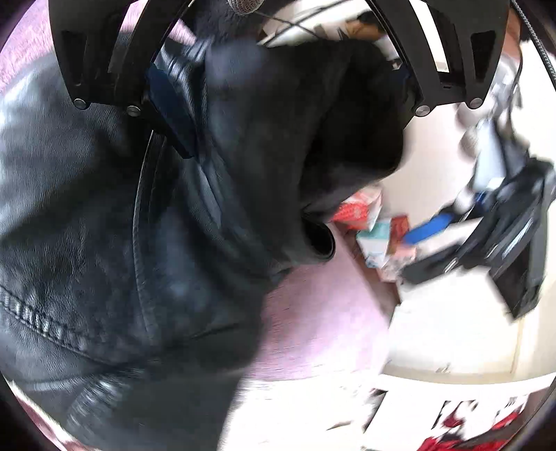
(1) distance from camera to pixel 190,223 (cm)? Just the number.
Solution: 13.9
